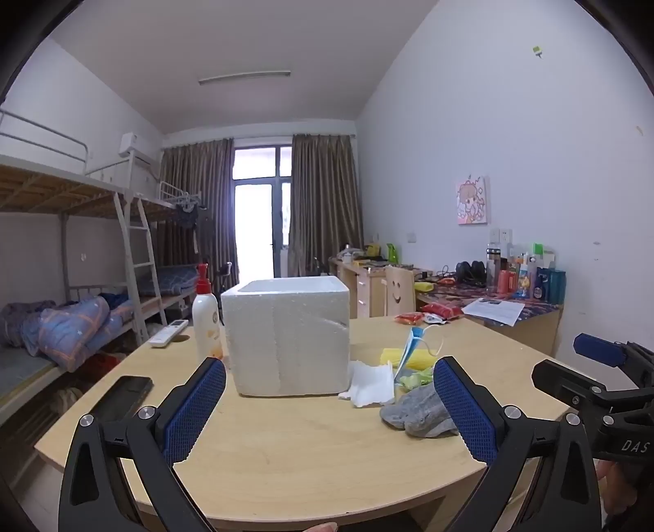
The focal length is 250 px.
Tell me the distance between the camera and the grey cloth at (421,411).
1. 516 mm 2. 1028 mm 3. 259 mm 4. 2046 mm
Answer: 3
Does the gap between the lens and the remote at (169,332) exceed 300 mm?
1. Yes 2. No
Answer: 1
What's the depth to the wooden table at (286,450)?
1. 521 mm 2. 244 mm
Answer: 2
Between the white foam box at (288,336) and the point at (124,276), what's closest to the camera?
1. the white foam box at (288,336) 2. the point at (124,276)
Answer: 1
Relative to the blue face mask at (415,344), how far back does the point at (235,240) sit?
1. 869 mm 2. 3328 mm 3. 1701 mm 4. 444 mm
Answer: 2
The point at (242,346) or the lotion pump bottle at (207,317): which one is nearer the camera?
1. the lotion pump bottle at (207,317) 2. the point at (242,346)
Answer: 2
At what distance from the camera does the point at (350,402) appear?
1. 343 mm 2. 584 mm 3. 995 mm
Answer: 1
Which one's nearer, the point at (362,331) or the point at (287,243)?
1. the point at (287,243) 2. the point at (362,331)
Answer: 2
